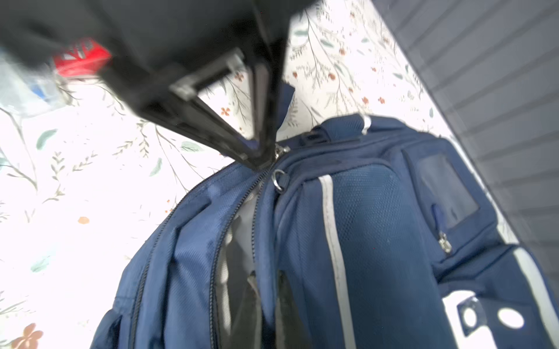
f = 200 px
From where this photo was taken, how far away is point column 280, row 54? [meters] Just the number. 0.080
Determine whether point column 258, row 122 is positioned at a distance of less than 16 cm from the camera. yes
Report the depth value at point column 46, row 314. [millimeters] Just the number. 159
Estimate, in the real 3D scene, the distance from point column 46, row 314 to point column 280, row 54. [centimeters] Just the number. 25.4
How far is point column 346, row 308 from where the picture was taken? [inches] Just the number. 4.4
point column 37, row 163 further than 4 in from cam yes
